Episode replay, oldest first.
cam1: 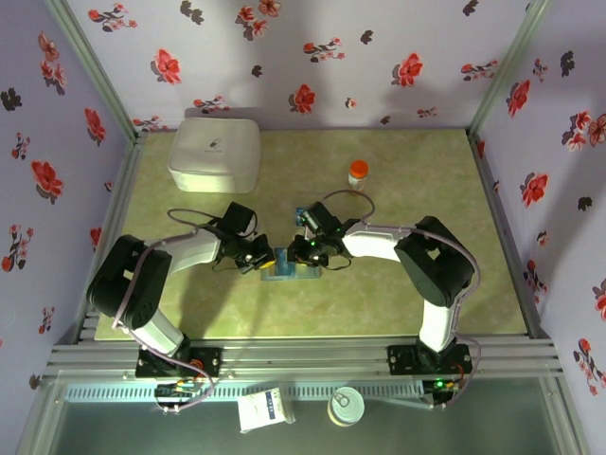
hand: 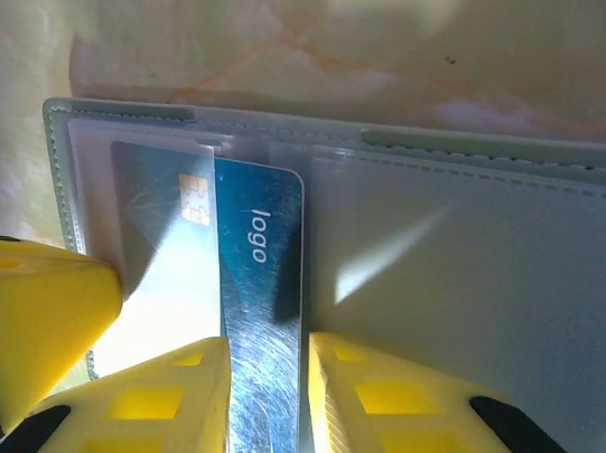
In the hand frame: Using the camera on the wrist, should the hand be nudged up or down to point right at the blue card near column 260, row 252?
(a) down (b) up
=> b
